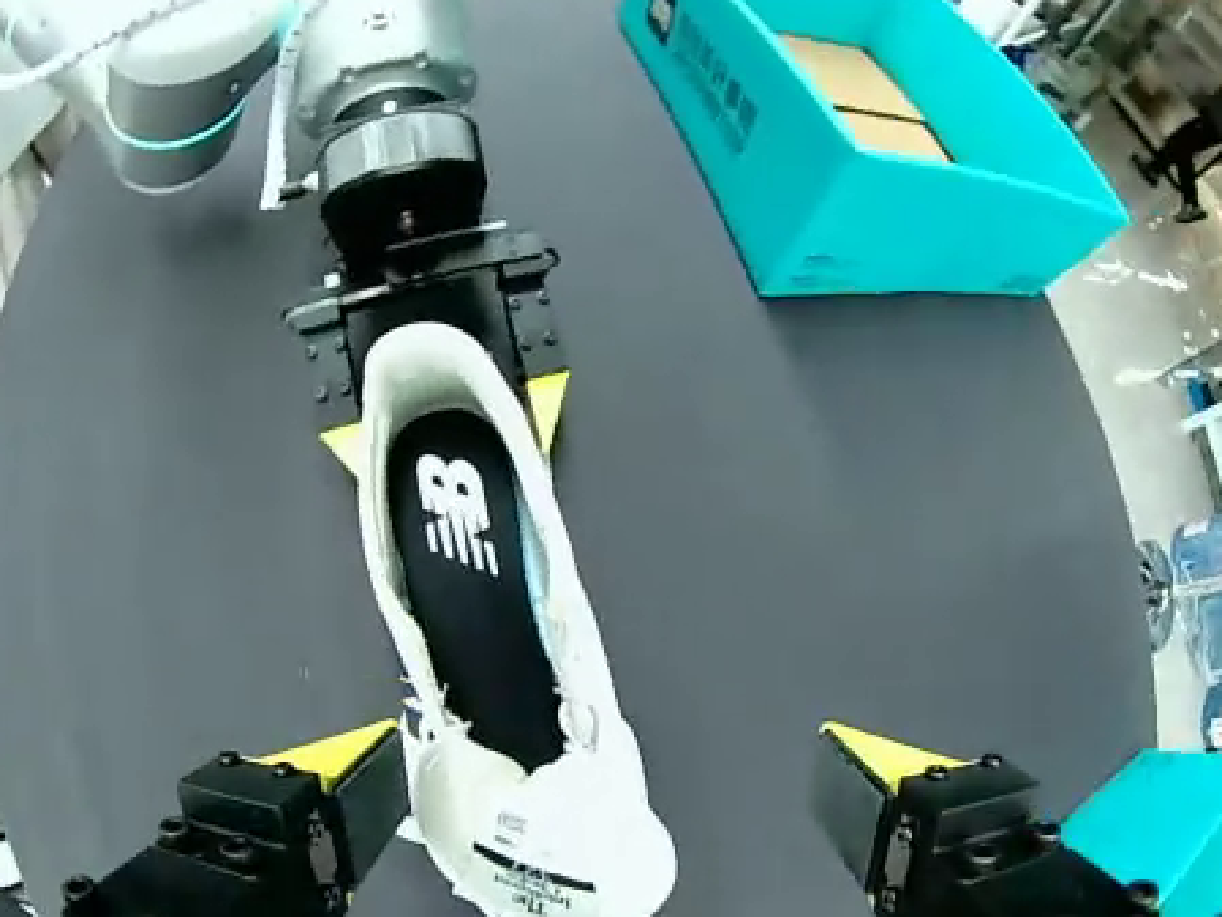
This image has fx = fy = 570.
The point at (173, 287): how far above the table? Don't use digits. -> Zero centimetres.
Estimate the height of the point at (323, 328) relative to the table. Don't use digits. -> Seven centimetres.
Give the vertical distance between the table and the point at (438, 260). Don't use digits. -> Eight centimetres.
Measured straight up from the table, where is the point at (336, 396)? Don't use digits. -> Six centimetres.
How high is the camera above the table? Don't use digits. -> Twenty-nine centimetres.
